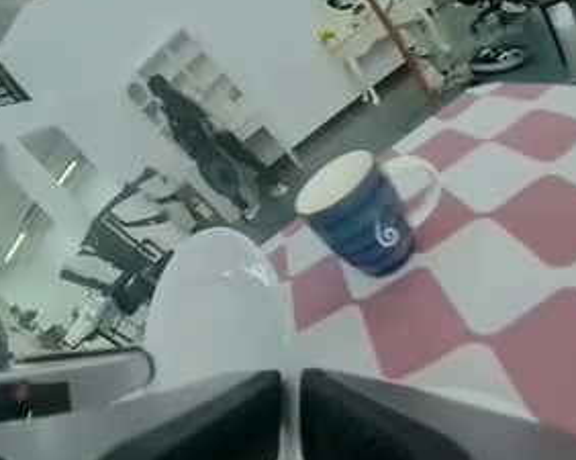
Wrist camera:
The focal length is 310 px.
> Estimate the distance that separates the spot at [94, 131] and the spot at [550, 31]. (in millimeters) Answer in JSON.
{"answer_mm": 4388}
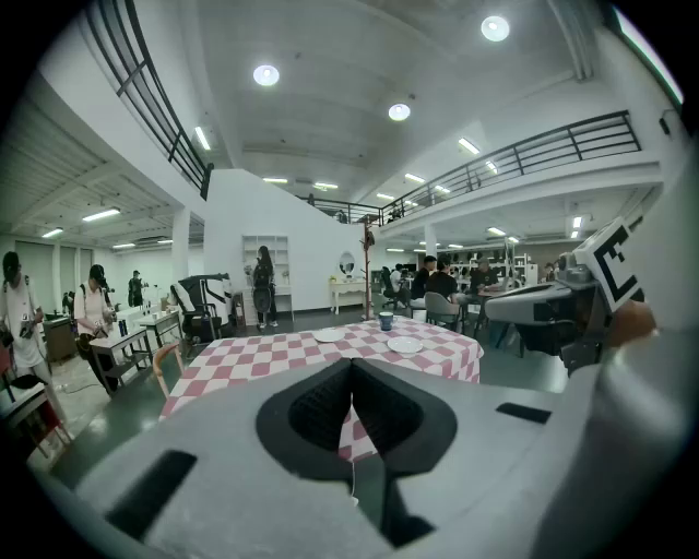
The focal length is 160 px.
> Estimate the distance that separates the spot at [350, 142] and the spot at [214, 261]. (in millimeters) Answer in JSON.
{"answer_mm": 6075}
